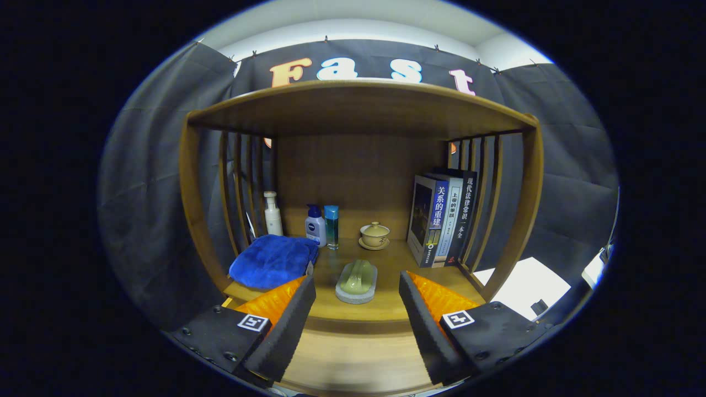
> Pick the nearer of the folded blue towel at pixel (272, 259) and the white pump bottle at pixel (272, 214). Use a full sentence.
Of the two, the folded blue towel at pixel (272, 259) and the white pump bottle at pixel (272, 214), the one nearest the camera is the folded blue towel.
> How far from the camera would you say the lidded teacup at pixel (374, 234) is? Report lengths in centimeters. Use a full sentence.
In camera coordinates, the lidded teacup at pixel (374, 234) has a depth of 49.1 centimeters.
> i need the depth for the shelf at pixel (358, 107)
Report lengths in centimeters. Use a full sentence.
The shelf at pixel (358, 107) has a depth from the camera of 24.6 centimeters.
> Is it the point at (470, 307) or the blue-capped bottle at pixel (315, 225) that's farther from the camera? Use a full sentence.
Measured from the camera, the farther of the point at (470, 307) and the blue-capped bottle at pixel (315, 225) is the blue-capped bottle at pixel (315, 225).
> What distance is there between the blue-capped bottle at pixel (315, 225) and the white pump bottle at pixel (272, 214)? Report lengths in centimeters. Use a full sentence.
The actual distance between the blue-capped bottle at pixel (315, 225) and the white pump bottle at pixel (272, 214) is close to 13.3 centimeters.
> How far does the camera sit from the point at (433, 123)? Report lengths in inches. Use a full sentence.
Measured from the camera, the point at (433, 123) is 11.9 inches away.
